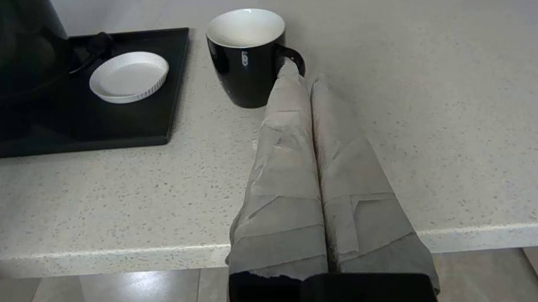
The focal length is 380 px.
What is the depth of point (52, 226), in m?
0.32
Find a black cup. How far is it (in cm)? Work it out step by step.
Position in the image: (247, 72)
Endpoints: (217, 72), (284, 38)
Size in the image = sqrt((284 - 217)^2 + (72 - 38)^2) = 75 px
Real size: about 7.8 cm
Distance from the camera = focal length * real size / size in the image = 380 * 7.8 / 75 = 39.5 cm
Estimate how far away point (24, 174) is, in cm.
36.1
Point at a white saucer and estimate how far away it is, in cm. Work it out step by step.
Position in the image: (127, 77)
Endpoints: (90, 87), (168, 68)
Size in the image = sqrt((168 - 90)^2 + (87 - 68)^2) = 80 px
Real size: about 9.2 cm
Distance from the camera = focal length * real size / size in the image = 380 * 9.2 / 80 = 43.7 cm
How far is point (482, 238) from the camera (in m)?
0.31
